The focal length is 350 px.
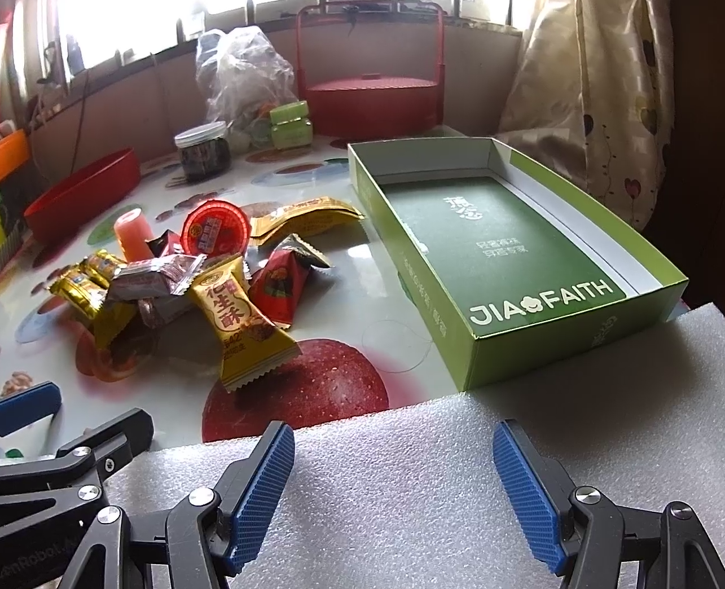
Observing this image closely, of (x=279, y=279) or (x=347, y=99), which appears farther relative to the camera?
(x=347, y=99)

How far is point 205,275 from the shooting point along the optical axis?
0.18 metres

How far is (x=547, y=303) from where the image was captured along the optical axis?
17.1 centimetres

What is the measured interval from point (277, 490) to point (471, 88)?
0.81 meters

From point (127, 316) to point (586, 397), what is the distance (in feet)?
0.81

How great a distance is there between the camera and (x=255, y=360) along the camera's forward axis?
149 mm

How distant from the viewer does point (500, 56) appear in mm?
609

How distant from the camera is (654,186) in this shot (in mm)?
466

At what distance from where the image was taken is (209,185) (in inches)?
14.25

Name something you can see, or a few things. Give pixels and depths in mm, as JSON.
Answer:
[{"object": "open green cardboard box", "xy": [556, 341], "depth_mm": 124}, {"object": "broader white foam sheet", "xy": [449, 544], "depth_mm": 86}]

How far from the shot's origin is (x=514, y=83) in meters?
0.62

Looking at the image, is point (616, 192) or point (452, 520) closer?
point (452, 520)

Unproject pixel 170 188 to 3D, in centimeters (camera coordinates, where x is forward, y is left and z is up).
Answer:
(38.1, 24.5, 14.0)

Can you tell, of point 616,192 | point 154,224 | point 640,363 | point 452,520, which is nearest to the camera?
point 452,520

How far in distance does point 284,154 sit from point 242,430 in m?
0.38

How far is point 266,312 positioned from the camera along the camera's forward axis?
17.9cm

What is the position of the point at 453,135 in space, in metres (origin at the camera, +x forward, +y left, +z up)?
(0.469, -0.130, 0.243)

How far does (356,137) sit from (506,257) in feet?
1.11
